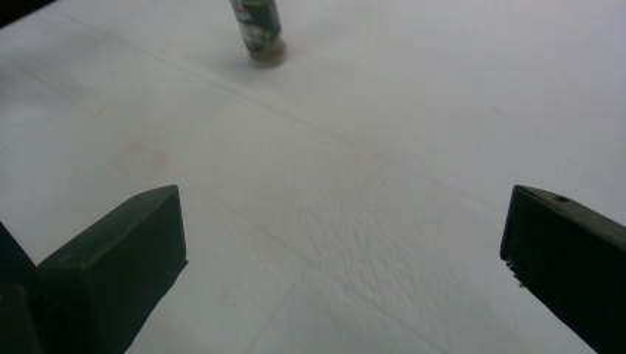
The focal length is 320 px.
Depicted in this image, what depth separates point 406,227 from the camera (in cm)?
20.2

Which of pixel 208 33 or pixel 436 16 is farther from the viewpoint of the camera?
pixel 208 33

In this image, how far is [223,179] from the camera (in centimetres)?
24.2

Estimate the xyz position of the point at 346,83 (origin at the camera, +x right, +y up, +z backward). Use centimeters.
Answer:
(3.0, 8.3, -28.5)

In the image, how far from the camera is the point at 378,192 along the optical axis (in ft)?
0.716

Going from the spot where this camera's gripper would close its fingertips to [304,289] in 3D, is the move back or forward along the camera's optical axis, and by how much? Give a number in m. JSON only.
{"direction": "forward", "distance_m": 0.076}

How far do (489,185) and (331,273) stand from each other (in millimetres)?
120

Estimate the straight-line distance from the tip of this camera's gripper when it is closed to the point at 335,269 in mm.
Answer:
94

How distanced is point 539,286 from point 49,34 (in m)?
0.550

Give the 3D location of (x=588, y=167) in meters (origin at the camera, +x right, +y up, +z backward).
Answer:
(0.182, 0.006, -0.210)

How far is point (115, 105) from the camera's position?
31.0cm

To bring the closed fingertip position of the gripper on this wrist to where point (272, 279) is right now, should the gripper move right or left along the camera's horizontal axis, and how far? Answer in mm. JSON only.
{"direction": "left", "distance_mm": 33}

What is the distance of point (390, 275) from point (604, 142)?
0.178 m

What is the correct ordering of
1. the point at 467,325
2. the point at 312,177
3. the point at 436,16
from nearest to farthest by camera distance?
the point at 467,325 → the point at 312,177 → the point at 436,16

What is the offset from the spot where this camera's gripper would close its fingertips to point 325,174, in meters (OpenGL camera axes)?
(0.001, 0.008, -0.120)

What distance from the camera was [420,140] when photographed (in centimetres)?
23.8

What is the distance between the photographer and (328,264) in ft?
0.639

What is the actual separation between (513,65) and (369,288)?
0.228 metres

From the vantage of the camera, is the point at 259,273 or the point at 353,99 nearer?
the point at 259,273

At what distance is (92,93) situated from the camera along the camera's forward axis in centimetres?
32.6

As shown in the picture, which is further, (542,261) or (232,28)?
(232,28)

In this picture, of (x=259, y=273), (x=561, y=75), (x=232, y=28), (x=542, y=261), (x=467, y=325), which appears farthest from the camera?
(x=232, y=28)

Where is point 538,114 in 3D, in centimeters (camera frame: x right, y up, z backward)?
(16.9, 4.7, -23.9)

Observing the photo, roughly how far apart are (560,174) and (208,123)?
266 millimetres

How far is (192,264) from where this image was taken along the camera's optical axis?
0.206 m

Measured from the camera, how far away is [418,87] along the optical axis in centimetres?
27.0

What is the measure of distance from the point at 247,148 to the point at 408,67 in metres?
0.160
